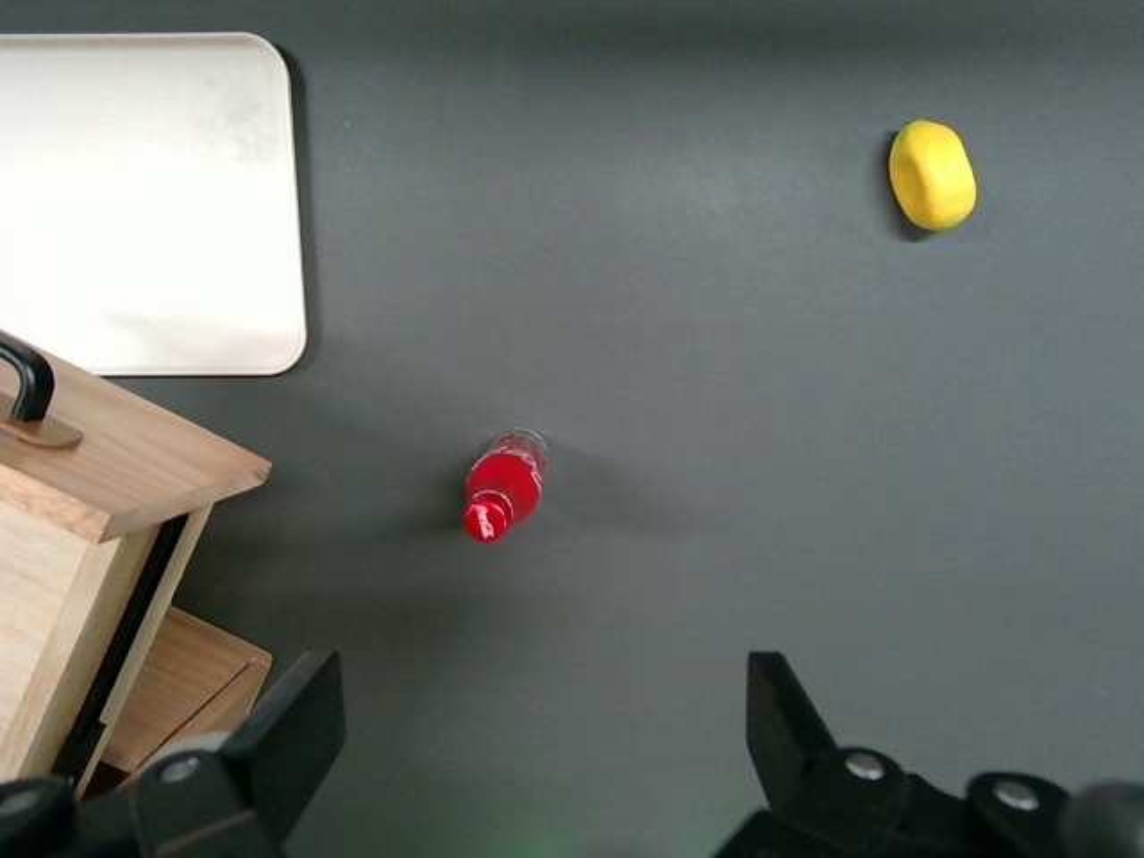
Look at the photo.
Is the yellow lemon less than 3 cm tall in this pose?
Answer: no
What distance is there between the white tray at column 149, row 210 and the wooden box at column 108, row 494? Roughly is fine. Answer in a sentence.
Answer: As the crow flies, the white tray at column 149, row 210 to the wooden box at column 108, row 494 is 37 cm.
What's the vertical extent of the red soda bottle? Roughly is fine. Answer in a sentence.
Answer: The red soda bottle stands 19 cm high.
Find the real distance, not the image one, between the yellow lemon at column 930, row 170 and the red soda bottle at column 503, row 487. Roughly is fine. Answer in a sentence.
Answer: The distance from the yellow lemon at column 930, row 170 to the red soda bottle at column 503, row 487 is 39 cm.
